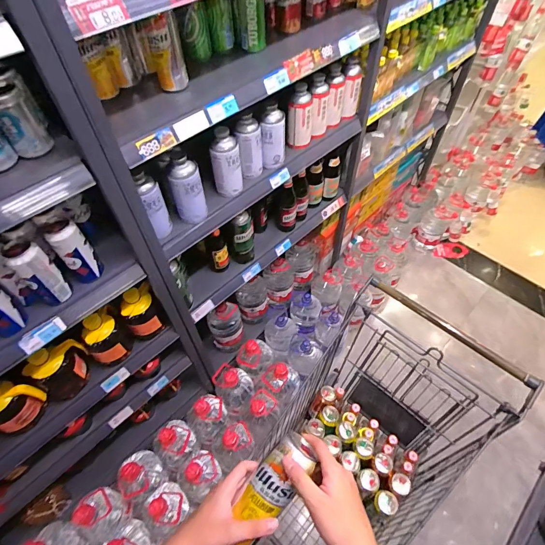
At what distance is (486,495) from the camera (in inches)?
59.61

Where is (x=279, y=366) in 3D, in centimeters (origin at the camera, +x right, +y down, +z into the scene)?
(2.7, 38.9, 144.4)

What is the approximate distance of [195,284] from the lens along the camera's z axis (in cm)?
123.5

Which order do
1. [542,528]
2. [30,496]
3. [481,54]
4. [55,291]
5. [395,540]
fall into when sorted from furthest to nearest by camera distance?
[481,54] → [542,528] → [30,496] → [395,540] → [55,291]

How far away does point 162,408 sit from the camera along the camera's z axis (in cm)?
145.1

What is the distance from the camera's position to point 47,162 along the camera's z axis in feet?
2.00

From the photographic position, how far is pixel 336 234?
5.628 feet

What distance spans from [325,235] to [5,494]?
1479mm

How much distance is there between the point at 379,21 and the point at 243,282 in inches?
35.50

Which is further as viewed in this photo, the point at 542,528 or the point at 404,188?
the point at 404,188

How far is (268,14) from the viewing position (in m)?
0.95

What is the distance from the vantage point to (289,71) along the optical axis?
0.86 metres

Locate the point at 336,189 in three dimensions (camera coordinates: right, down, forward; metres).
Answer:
(0.260, -0.341, 1.428)

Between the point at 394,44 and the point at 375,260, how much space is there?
36.53 inches

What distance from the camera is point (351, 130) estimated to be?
1.22 meters

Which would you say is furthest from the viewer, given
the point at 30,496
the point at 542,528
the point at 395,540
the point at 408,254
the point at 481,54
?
the point at 408,254

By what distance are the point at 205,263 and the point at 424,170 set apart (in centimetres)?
161.5

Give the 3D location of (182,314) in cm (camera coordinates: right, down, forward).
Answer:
(-28.5, 13.2, 110.4)

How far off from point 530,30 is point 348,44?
179.1 centimetres

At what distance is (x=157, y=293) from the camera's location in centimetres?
95.9

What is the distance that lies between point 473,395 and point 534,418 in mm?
1080

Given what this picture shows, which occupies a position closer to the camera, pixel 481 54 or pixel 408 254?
pixel 481 54

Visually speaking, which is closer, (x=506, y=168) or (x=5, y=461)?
(x=5, y=461)
